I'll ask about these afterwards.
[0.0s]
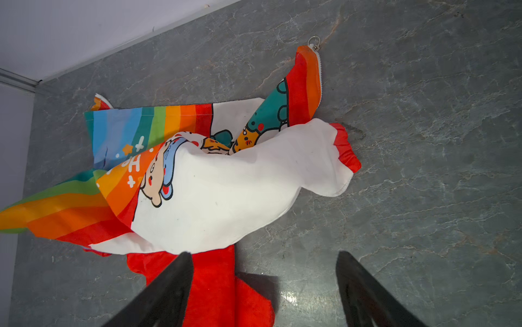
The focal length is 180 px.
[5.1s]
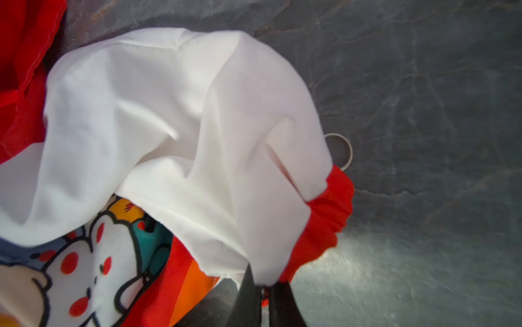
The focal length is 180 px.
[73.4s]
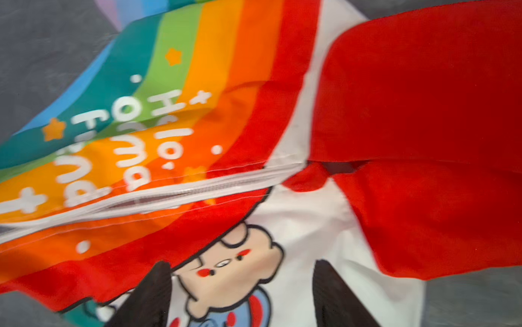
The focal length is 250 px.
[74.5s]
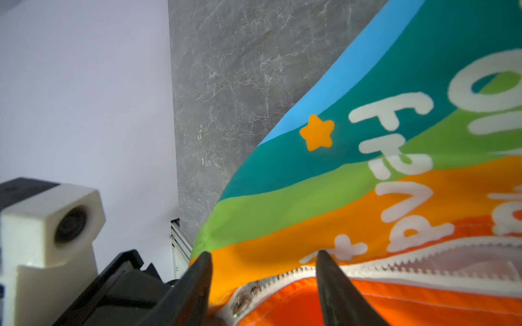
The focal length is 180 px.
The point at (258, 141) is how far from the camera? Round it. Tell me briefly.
The point at (258, 141) has a depth from the camera of 10 inches.

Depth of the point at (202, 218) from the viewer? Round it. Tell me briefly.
The range from the camera to the point at (202, 218) is 16 inches.

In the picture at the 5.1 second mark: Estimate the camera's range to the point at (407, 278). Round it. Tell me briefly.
The point at (407, 278) sits 4 inches from the camera.

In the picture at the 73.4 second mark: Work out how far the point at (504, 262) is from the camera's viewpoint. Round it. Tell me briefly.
The distance from the camera to the point at (504, 262) is 7 inches.

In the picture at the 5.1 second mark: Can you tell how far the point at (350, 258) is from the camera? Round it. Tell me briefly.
The range from the camera to the point at (350, 258) is 4 inches.

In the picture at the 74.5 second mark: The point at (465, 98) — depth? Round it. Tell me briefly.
Seen from the camera, the point at (465, 98) lies at a depth of 3 inches.

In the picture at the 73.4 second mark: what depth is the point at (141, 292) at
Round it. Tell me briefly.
The point at (141, 292) appears at a camera distance of 3 inches.

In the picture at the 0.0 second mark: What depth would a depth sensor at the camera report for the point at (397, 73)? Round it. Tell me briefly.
The point at (397, 73) appears at a camera distance of 11 inches.

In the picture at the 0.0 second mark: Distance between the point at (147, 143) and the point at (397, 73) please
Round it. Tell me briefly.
The 3D distance between the point at (147, 143) and the point at (397, 73) comes to 19 inches.

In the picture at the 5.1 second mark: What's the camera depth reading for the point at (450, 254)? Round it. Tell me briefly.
The z-distance from the camera to the point at (450, 254) is 4 inches.

